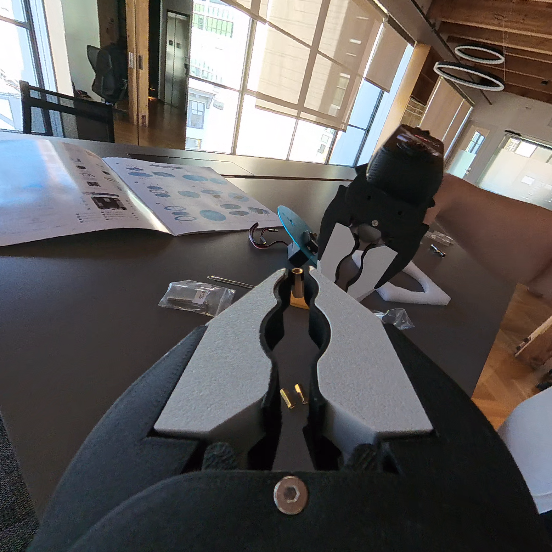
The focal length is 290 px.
<question>For this image, is the dark table seen at [70, 324] less than 33 cm away from the camera? Answer in JSON.</question>
<answer>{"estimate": true}</answer>
<question>what is distance of the open booklet seen at [187, 195] to the camera
I need it in cm. Answer in JSON.</question>
<answer>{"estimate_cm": 50.1}</answer>
<question>Not the pixel distance, the real one: how far is pixel [179, 351] from the open booklet seen at [187, 195] (cm)? Answer in JSON.</question>
<answer>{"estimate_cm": 45.5}</answer>
